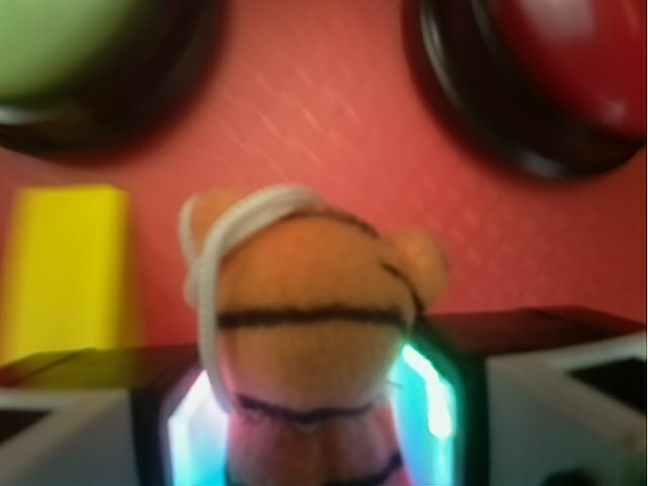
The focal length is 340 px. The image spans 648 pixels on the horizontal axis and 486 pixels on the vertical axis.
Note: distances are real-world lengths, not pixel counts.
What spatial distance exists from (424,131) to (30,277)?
128 mm

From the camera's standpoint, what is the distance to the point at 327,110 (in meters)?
0.106

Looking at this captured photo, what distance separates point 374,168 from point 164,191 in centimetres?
6.8

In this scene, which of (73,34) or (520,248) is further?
(520,248)

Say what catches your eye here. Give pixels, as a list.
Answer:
- tiger (309,324)

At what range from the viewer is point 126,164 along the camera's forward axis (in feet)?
0.345

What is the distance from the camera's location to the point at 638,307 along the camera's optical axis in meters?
0.113

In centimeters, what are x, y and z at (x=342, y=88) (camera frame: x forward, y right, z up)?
(10.6, 1.1, 5.1)

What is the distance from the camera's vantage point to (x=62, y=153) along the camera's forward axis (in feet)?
0.339

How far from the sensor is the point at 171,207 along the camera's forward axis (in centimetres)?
10.6

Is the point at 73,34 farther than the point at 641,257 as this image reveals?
No

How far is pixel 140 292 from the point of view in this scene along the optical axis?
10.6 cm

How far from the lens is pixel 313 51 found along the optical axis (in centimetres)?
10.6

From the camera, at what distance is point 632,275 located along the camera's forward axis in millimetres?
112

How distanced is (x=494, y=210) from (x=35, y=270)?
0.468 feet

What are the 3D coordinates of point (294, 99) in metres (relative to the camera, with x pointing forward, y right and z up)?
(0.105, -0.004, 0.047)

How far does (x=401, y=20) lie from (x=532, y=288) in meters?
0.100
